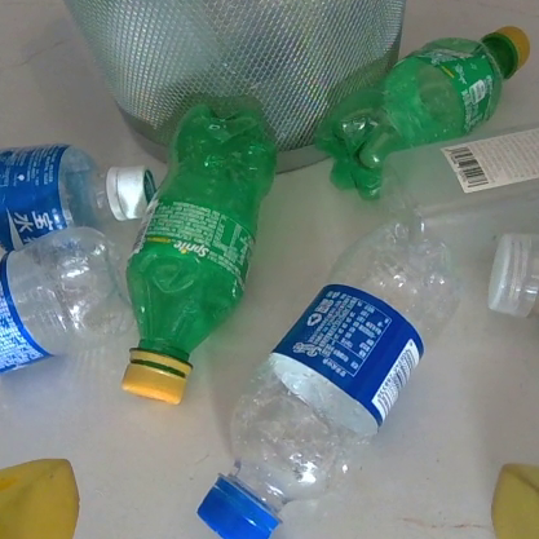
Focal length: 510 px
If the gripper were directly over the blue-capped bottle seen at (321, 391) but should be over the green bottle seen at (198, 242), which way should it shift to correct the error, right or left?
Left
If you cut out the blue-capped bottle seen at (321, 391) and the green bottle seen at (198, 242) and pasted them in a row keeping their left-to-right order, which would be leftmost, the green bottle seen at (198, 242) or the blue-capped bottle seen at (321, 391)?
The green bottle
